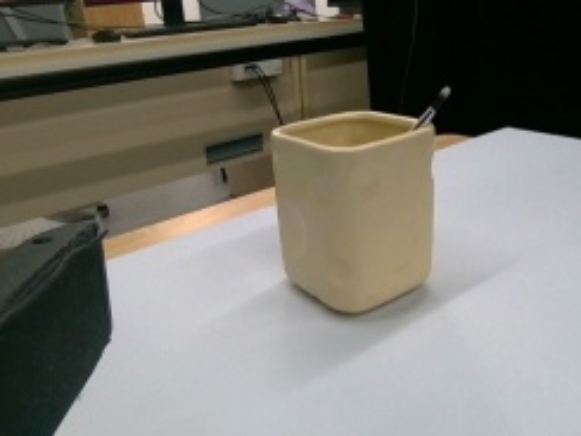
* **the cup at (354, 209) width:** 94 mm
